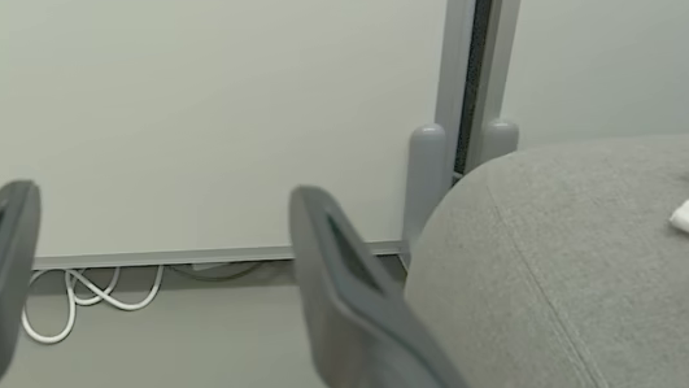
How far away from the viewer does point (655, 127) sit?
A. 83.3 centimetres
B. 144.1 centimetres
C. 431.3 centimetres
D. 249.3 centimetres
A.
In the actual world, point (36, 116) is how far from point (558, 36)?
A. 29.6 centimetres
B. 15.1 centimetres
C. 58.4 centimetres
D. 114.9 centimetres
C.
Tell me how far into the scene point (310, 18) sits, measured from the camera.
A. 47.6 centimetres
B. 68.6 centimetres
B.
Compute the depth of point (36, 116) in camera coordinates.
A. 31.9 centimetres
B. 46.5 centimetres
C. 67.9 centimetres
C.
